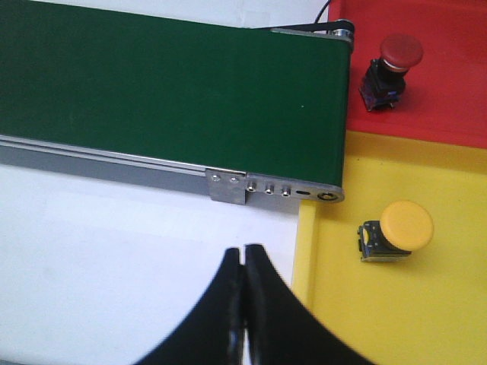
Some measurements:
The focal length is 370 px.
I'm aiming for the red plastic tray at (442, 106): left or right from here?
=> To bring the tool in line with the red plastic tray at (442, 106), nudge it right.
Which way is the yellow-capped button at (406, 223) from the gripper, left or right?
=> Aligning the TCP with the yellow-capped button at (406, 223) requires a shift to the right.
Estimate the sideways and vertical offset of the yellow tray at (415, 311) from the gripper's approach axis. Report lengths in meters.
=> To center the yellow tray at (415, 311) on the tool axis, the gripper moves 0.145 meters right and 0.153 meters down.
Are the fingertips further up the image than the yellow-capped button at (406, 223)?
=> No.
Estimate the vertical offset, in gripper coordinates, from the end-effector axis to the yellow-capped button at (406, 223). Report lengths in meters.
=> The TCP, moving up or down in the gripper frame to center on the yellow-capped button at (406, 223), needs to go 0.060 meters down.
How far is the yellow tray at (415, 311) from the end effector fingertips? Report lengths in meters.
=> Straight-line range from the fingertips to the yellow tray at (415, 311): 0.267 meters.
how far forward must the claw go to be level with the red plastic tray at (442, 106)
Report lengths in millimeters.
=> The approach-axis offset between the TCP and the red plastic tray at (442, 106) is 310 millimeters.
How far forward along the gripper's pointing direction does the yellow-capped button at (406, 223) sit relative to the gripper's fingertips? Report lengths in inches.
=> Along where the gripper points, the separation between its tips and the yellow-capped button at (406, 223) is 5.8 inches.
